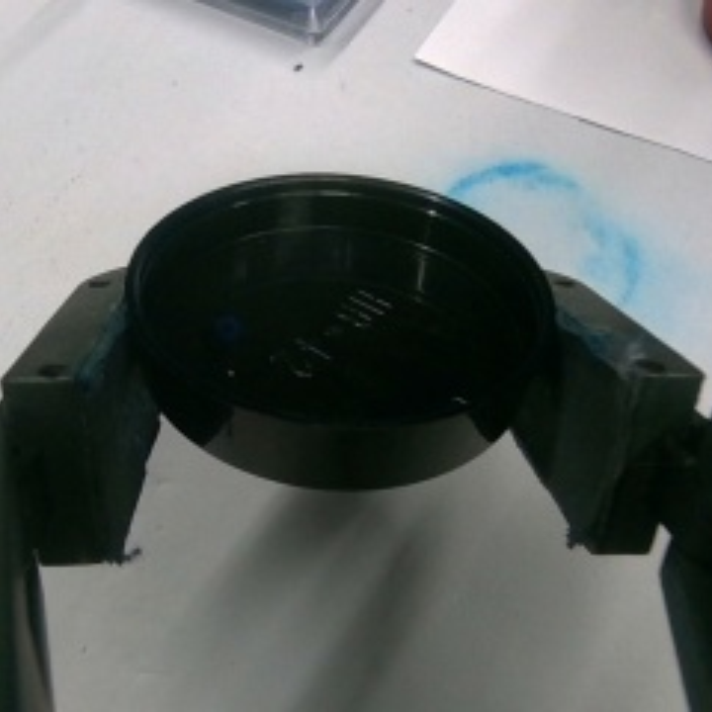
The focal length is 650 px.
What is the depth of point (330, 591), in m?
0.122
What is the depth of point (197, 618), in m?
0.123
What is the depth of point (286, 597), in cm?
12.3
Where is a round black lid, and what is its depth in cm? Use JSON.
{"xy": [339, 348], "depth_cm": 9.8}
